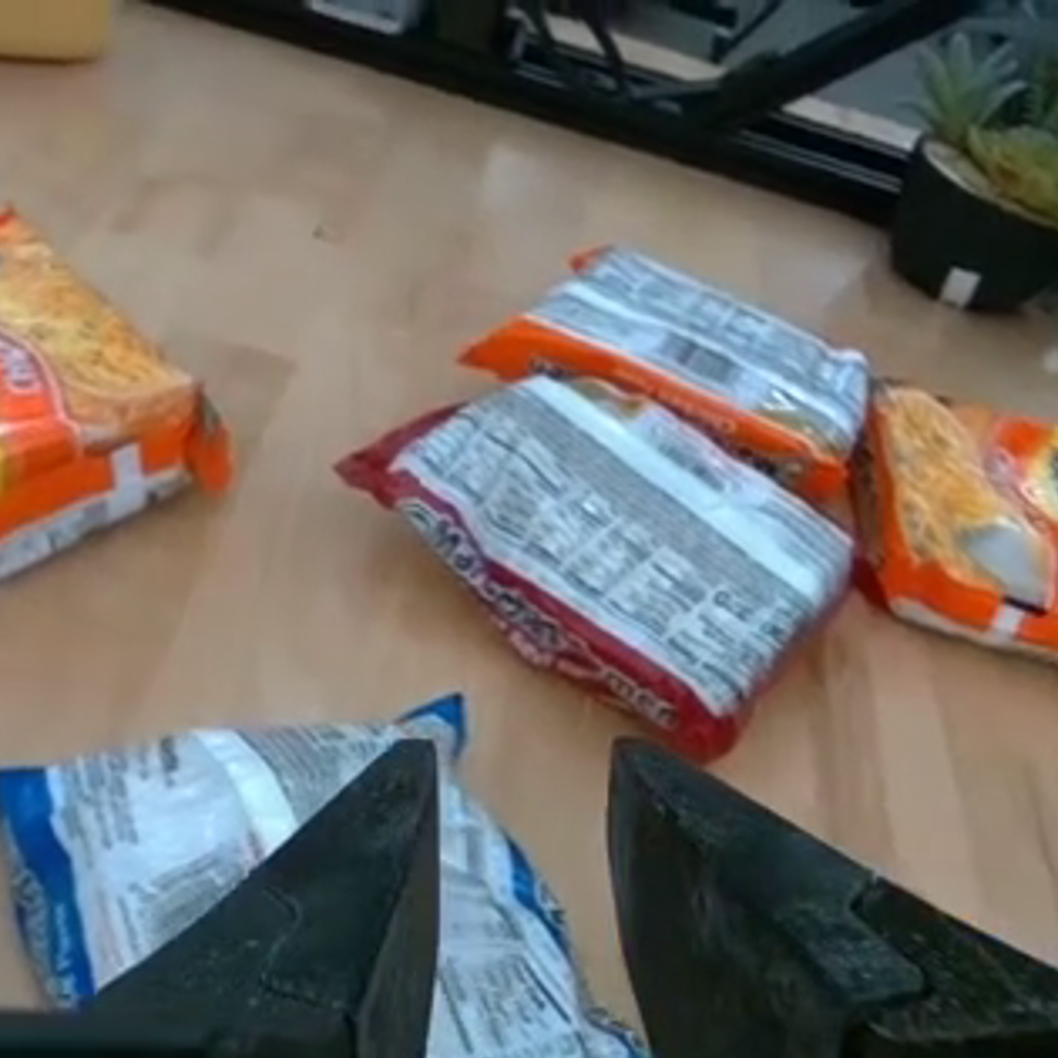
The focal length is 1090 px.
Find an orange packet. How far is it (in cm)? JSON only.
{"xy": [639, 330], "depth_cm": 39.1}
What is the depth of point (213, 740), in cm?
22.9
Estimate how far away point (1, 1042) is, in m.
0.035
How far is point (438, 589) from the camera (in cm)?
32.9
